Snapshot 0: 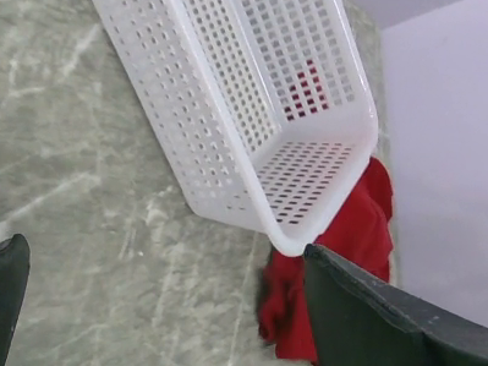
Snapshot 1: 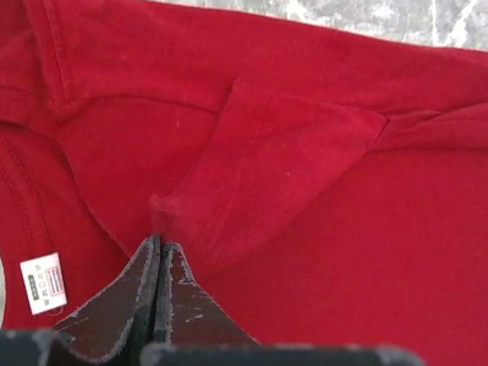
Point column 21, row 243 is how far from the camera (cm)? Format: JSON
{"value_cm": 22.3}
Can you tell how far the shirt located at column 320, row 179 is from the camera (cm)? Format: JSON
{"value_cm": 29.3}
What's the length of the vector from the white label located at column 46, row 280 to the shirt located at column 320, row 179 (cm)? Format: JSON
{"value_cm": 16.5}
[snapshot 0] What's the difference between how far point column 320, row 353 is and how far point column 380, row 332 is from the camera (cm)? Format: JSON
{"value_cm": 4.0}
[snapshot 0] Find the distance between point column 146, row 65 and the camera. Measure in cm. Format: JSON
{"value_cm": 35.7}
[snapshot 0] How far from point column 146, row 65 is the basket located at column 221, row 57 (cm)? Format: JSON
{"value_cm": 16.5}
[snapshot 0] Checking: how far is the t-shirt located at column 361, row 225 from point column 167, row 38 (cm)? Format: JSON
{"value_cm": 32.4}
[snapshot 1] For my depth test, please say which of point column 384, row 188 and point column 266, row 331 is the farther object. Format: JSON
{"value": "point column 384, row 188"}
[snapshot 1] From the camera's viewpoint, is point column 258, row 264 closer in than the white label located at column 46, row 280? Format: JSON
{"value": false}
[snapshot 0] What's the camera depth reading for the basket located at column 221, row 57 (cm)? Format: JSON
{"value_cm": 50.9}
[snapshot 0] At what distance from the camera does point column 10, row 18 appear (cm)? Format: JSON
{"value_cm": 31.3}
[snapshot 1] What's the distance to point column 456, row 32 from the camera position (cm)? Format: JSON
{"value_cm": 40.4}
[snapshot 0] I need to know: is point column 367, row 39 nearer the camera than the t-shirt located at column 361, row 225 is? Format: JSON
{"value": false}
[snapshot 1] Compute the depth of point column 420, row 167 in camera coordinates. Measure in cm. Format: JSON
{"value_cm": 35.6}
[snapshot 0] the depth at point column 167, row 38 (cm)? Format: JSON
{"value_cm": 32.1}
